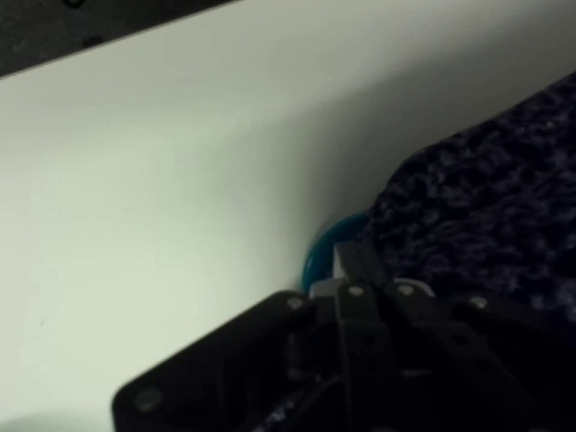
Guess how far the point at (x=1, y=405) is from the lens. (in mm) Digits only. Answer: 319
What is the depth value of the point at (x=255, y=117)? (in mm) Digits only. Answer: 265
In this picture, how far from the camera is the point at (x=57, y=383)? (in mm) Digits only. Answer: 315
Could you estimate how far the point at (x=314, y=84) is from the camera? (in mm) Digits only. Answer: 261
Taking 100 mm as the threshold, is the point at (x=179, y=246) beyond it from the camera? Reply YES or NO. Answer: YES
